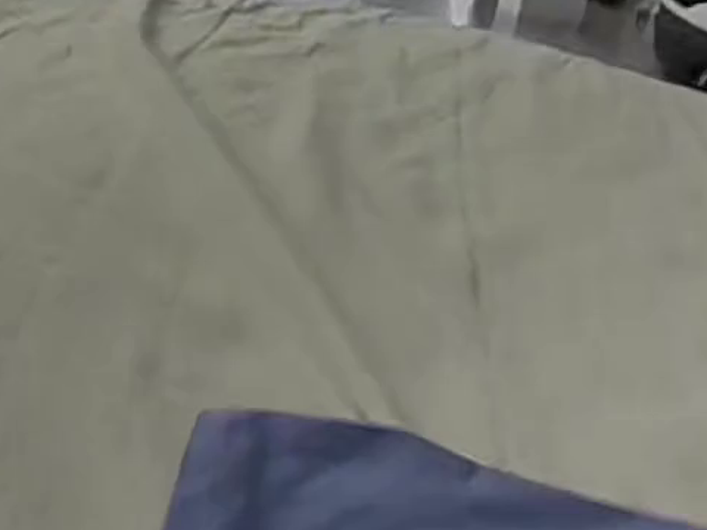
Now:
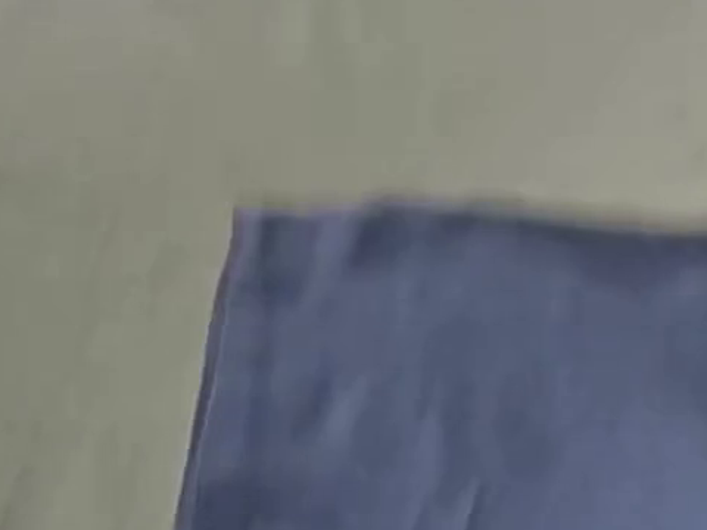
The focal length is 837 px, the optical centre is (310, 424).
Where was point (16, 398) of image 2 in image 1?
out of view
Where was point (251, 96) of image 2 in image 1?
[236, 191]
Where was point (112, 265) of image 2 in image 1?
out of view
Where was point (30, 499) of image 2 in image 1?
out of view
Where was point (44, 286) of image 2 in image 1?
out of view
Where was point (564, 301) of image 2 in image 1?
out of view
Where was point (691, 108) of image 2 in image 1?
out of view
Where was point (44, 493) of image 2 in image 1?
out of view
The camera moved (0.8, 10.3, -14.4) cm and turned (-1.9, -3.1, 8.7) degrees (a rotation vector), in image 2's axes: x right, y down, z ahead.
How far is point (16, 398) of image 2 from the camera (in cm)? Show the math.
In image 1: out of view, so can't triangulate
Depth by eye ≈ 33.8 cm
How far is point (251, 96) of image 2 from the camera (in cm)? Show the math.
In image 1: (236, 191)
Lens distortion: too large to triangulate
Depth by eye ≈ 56.3 cm
